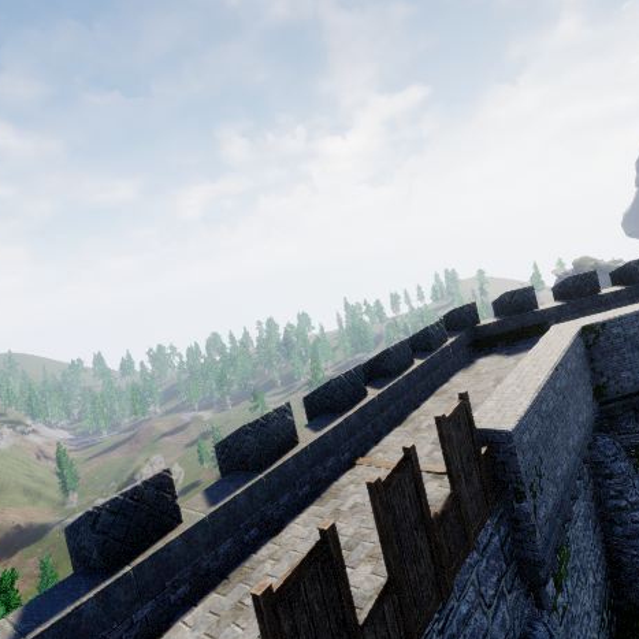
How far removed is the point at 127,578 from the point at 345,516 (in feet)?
12.5

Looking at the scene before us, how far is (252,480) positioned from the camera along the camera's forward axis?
868 centimetres

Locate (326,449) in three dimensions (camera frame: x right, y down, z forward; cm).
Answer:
(18, 291, 1023)

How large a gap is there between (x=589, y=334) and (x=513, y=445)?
8.25 meters

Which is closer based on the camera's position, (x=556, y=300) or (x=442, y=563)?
(x=442, y=563)

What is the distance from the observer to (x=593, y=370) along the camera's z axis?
14383mm

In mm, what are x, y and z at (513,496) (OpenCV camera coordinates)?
(3666, 3281, 8452)

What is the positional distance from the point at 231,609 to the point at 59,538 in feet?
270

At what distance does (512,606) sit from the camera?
8.35 m

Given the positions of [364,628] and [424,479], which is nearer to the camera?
[364,628]

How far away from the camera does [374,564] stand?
23.6 ft

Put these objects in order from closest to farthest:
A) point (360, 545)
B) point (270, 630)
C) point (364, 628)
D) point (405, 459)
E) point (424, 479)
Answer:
point (270, 630) → point (364, 628) → point (405, 459) → point (360, 545) → point (424, 479)

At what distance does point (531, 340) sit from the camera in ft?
59.1

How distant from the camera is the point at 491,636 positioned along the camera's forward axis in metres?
7.56

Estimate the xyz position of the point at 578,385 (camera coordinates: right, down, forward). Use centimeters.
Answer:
(746, 185, 1261)

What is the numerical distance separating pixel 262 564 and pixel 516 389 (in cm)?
644

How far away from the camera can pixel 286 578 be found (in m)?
4.34

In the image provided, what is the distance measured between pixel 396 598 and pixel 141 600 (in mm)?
3814

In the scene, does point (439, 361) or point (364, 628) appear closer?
point (364, 628)

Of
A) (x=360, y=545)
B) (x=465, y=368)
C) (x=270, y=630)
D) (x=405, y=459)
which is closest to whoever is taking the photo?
(x=270, y=630)

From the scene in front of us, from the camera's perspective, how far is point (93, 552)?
682 centimetres

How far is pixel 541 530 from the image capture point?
28.4 ft

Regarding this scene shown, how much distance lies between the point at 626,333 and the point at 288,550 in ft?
42.5
